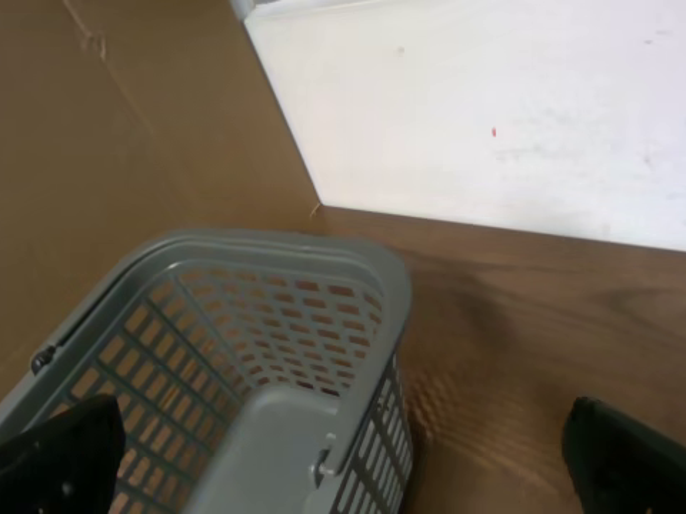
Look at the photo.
Q: Length of the straight line joining the point at (440, 93) and the point at (383, 413), in m? Answer in JSON.
A: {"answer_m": 0.430}
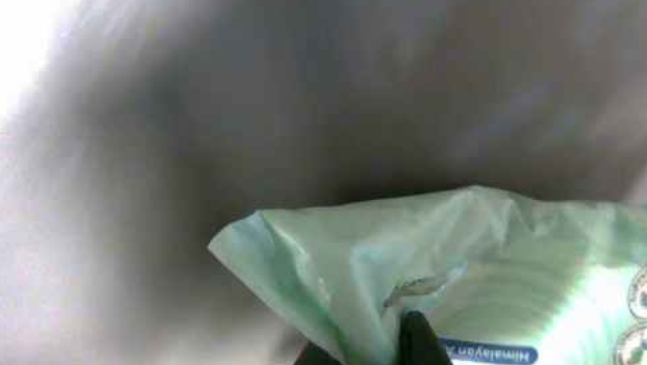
Q: Length of the straight line joining the point at (253, 242) and the point at (350, 98), in m? Answer in JSON.
A: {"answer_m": 0.032}
